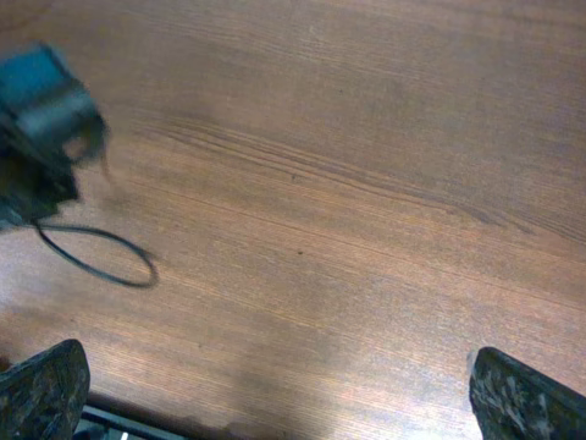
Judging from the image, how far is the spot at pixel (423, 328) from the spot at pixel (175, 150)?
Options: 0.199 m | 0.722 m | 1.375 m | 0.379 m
0.379 m
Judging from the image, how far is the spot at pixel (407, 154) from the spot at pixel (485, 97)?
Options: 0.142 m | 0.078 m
0.142 m
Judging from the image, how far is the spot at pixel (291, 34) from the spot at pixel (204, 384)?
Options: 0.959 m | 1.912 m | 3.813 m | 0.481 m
0.481 m
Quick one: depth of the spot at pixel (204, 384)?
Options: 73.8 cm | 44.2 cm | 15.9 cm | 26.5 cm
44.2 cm
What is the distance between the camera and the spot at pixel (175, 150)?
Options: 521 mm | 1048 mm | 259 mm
521 mm
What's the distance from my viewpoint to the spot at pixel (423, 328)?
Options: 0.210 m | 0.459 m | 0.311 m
0.459 m
